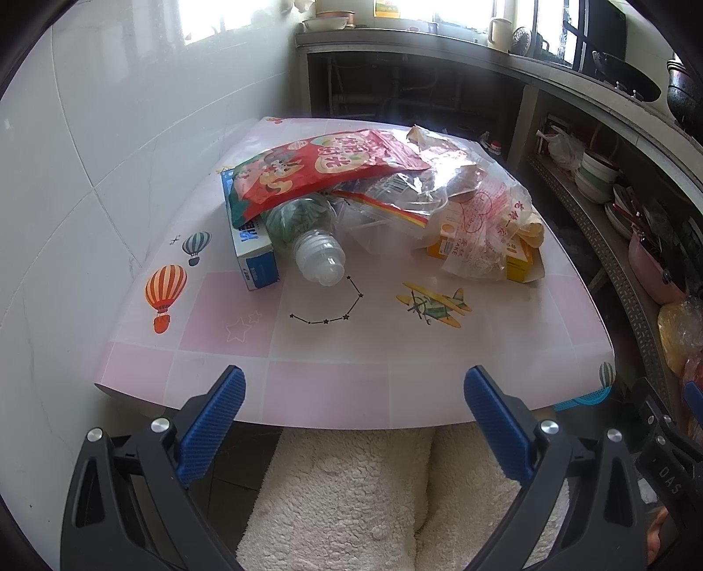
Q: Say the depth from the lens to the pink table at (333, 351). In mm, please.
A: 211 mm
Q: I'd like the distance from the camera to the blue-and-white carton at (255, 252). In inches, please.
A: 8.8 in
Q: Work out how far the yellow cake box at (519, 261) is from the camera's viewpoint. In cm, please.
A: 23.9 cm
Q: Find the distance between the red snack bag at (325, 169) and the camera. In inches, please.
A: 9.4 in
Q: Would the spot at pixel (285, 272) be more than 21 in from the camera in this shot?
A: no
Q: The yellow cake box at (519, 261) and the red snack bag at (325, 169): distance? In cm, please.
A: 21.7 cm
